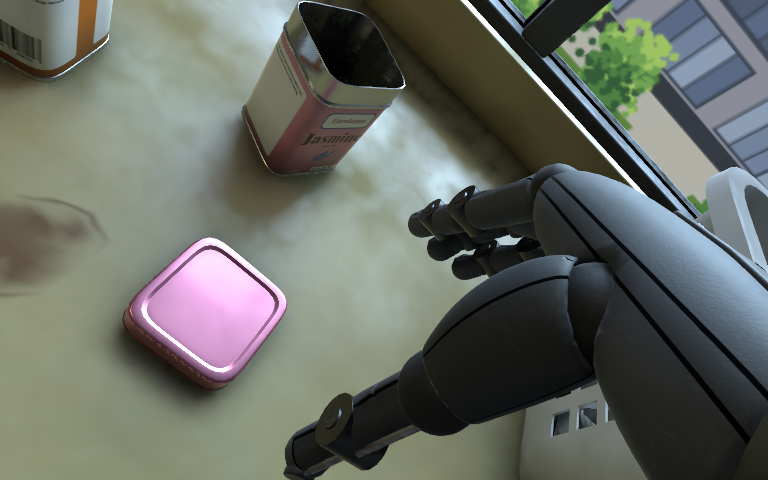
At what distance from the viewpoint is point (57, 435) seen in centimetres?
21.6

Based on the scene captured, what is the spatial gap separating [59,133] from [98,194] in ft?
0.157

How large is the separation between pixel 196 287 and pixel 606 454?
29.6 centimetres

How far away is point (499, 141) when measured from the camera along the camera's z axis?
612 millimetres

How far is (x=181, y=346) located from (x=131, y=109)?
18.2cm

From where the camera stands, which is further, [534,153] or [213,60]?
[534,153]

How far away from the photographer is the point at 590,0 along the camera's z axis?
555 mm

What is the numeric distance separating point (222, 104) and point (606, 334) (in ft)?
1.196

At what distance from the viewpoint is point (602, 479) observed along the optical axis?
0.292 meters

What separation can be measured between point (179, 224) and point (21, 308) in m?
0.098

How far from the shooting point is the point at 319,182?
0.387m

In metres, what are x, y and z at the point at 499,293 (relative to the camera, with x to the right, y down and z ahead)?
(0.022, 0.010, 0.081)

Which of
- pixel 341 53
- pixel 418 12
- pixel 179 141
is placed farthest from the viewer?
pixel 418 12

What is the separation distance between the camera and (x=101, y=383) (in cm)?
23.5

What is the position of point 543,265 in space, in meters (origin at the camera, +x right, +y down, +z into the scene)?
(0.030, 0.005, 0.080)

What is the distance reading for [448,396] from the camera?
0.283 feet

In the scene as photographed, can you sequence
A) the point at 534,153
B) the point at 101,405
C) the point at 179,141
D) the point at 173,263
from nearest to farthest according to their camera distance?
the point at 101,405 → the point at 173,263 → the point at 179,141 → the point at 534,153

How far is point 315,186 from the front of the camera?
38.2cm

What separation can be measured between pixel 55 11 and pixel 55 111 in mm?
64

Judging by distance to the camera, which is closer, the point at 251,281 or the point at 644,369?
the point at 644,369

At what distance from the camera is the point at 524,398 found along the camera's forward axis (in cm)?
8.0

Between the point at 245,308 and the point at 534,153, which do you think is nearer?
the point at 245,308

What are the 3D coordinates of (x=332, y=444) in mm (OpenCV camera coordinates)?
(-12, 49, 104)
